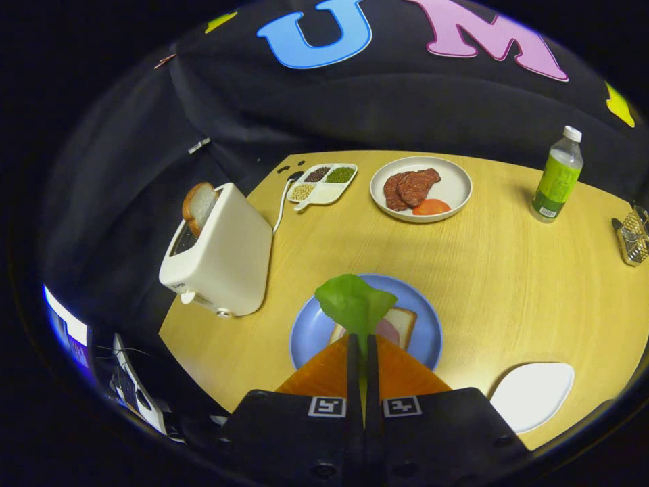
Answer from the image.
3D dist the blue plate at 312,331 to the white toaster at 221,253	7.2 inches.
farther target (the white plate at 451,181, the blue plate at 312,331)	The white plate.
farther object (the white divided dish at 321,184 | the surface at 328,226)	The white divided dish at 321,184.
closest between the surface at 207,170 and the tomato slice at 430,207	The tomato slice at 430,207.
